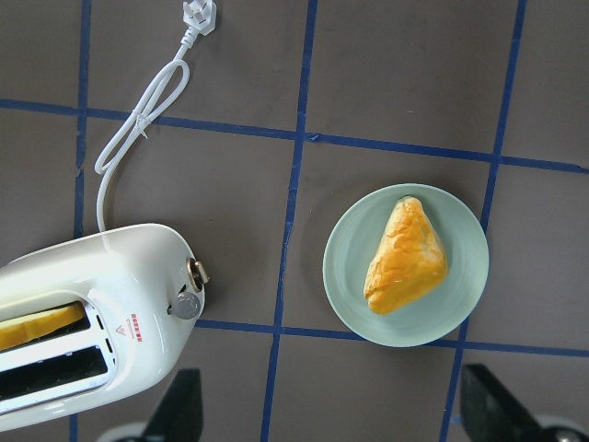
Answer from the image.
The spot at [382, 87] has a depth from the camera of 49.2 cm.
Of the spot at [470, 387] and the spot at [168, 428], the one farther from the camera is the spot at [470, 387].
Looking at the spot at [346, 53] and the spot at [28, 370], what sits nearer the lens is the spot at [28, 370].
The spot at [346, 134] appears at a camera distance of 49.9 cm.
